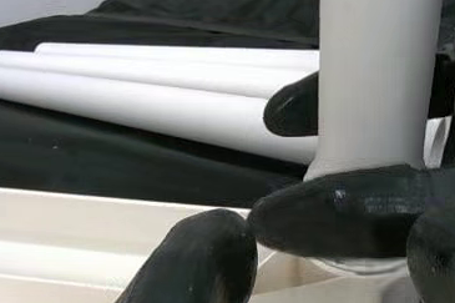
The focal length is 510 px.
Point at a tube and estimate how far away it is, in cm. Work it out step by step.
Pixel: (215, 119)
Endpoints: (134, 128), (143, 84)
Size in pixels = sqrt((143 - 134)^2 + (128 - 84)^2) = 45 px
True size ≈ 2.9 cm
Distance from the camera = focal length * true size / size in pixels = 510 * 2.9 / 45 = 32.9 cm
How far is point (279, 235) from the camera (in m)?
0.146
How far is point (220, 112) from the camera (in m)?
0.301
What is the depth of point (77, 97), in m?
0.356
